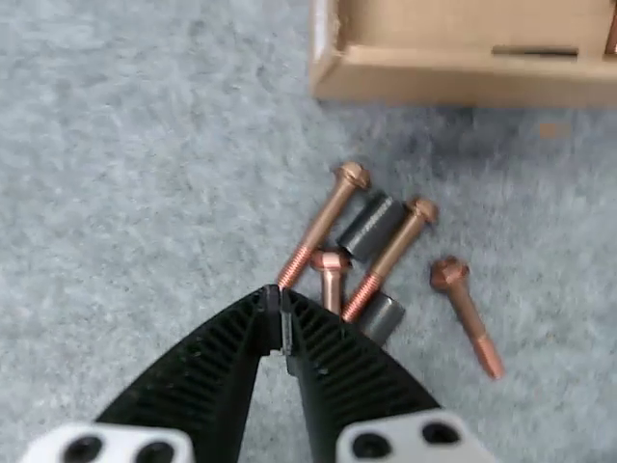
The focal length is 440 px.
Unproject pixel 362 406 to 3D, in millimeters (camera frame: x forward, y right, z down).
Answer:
(84, 13, 35)

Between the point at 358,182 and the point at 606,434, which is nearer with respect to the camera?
the point at 358,182

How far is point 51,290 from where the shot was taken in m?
0.21

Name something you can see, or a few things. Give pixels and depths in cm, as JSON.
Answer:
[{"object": "long bolt", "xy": [324, 225], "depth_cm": 21.1}, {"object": "sleeve", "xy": [369, 224], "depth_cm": 20.9}]

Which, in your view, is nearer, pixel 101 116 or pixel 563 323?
pixel 101 116

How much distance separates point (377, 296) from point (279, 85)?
0.11m

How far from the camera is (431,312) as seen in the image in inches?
9.04

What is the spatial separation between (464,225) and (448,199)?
1.6 cm

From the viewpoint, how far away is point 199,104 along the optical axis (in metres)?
0.20

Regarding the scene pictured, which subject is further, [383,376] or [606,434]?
[606,434]

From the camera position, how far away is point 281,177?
213 mm

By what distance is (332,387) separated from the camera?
3.50 inches

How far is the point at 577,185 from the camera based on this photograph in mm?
233

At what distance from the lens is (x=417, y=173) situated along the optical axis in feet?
0.73

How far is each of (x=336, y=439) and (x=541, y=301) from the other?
202mm

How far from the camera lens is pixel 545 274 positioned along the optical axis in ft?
0.77

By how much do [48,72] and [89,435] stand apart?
17.9cm

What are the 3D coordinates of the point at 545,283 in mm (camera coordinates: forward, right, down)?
(235, 133, 31)
